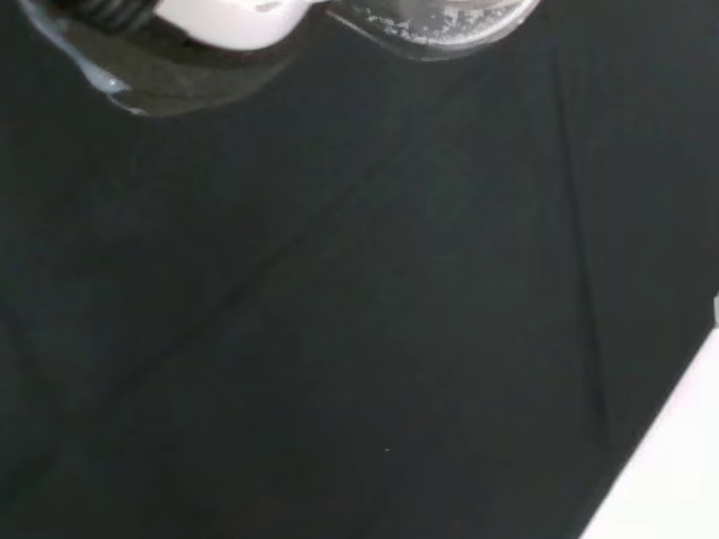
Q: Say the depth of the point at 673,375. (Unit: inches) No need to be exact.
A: About 37 inches from the camera.
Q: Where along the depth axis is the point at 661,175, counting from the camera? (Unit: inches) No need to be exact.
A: 32 inches.
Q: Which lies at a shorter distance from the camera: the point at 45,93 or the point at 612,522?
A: Looks like the point at 45,93.
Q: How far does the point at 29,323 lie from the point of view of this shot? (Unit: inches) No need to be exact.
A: About 14 inches.
